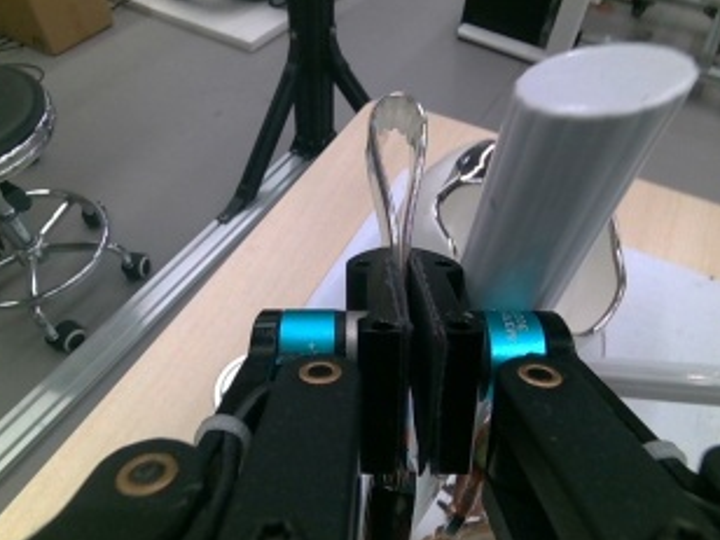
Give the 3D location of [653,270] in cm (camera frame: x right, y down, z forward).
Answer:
(22.2, 0.0, 38.7)

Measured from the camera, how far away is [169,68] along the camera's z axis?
1.708 m

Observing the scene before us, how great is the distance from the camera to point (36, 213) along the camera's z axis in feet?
3.833

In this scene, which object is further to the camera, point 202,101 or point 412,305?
point 202,101

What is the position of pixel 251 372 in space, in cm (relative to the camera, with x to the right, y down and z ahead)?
(-1.7, 1.6, 8.0)

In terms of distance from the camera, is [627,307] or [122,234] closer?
[627,307]

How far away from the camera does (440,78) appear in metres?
1.751

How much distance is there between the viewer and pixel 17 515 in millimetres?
278

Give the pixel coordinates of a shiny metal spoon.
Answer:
(398, 139)

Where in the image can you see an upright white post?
(569, 164)

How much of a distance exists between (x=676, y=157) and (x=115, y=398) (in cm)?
169.7

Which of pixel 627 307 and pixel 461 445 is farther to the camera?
pixel 627 307

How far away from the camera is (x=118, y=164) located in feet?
4.546

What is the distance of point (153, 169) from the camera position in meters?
1.384

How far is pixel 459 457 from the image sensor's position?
84mm

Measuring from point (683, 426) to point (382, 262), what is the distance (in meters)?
0.297

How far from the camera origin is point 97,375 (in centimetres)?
98.0

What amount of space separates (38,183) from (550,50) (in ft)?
5.589

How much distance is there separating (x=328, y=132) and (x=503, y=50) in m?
0.866
